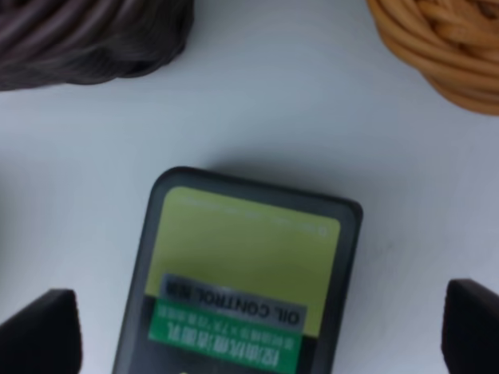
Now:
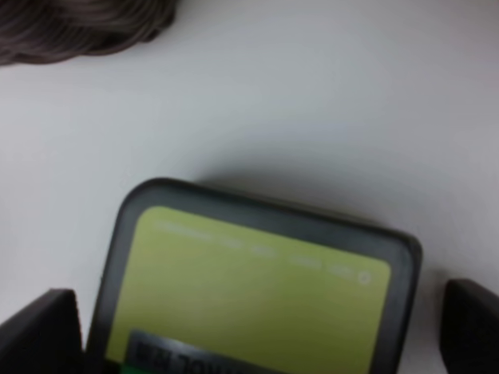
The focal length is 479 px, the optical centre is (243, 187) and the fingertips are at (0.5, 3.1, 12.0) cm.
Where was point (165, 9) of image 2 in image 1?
[180, 40]
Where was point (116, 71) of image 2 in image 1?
[145, 88]
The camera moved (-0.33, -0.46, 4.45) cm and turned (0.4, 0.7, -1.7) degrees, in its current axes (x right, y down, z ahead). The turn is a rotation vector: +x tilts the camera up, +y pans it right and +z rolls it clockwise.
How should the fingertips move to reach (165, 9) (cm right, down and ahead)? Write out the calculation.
Same point in image 1: (180, 40)
Lens distortion: small
Corrected for the turn = (180, 40) rotated by (-0.4, -0.7, 1.7) degrees = (179, 42)
Disparity in y = 42 - 9 = 33 px
Pixels from centre = 42 - 187 = -145 px
Depth = (focal length × move down - pixels from centre × move ahead) / disparity = (479 × (-0.46) - (-145) × 4.45) / 33 = (-220.34 - (-645.25)) / 33 = 424.91 / 33 = 12.9 cm
Right of the camera = (x - centre x) × depth / focal length = (165 - 243) × 12.9 / 479 = -2.1 cm
Down from the camera = (y - centre y) × depth / focal length = (9 - 187) × 12.9 / 479 = -4.8 cm
Offset = (right, down, depth) - fingertips = (-2.1, -4.8, 12.9) - (0.5, 3.1, 12.0) = (-2.6, -7.9, 0.9) cm
Between the fingers? no
